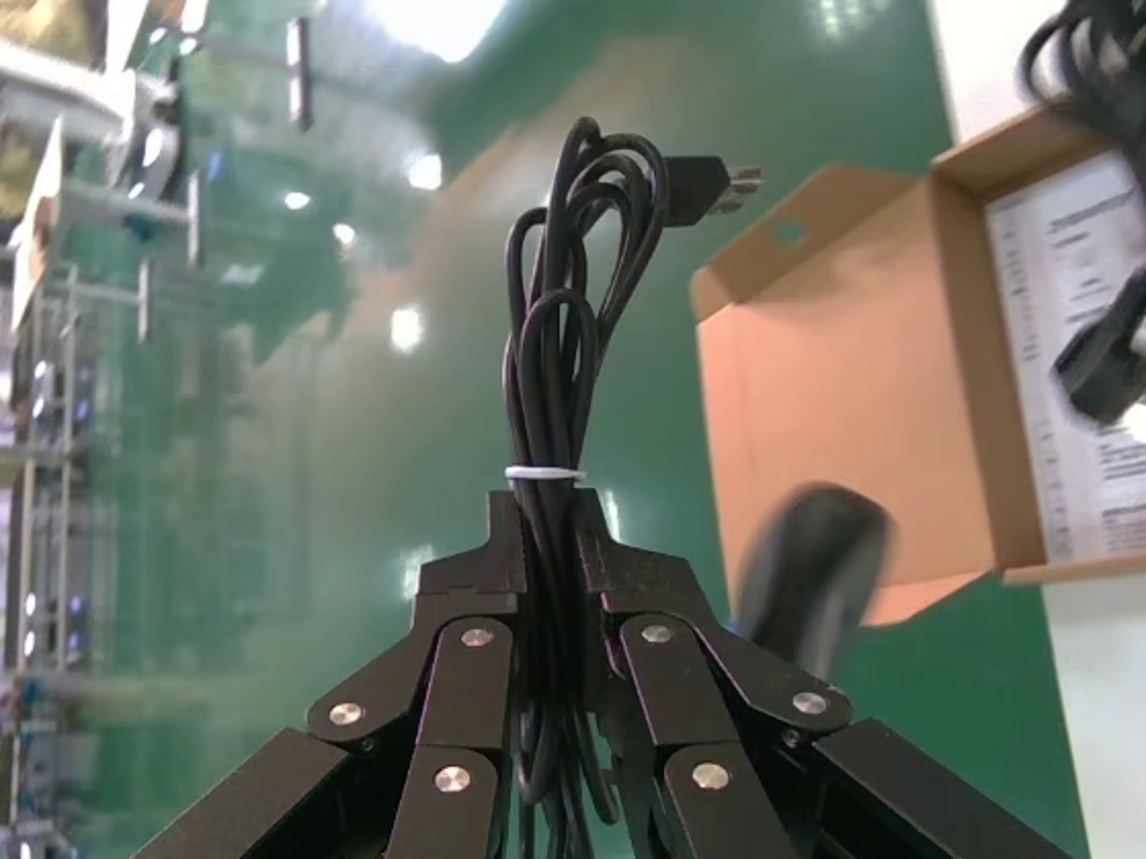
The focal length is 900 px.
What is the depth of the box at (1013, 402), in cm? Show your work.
True size ≈ 23.2 cm
Opposite edges: (971, 143), (1043, 580)
Size in the image = √((1043 − 971)² + (580 − 143)²) = 443 px
Distance from the camera = focal length × true size ÷ size in the image = 900 × 23.2 ÷ 443 = 47.1 cm
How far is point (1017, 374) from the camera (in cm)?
48.4
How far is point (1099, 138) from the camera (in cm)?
42.8
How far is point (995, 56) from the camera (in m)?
0.51
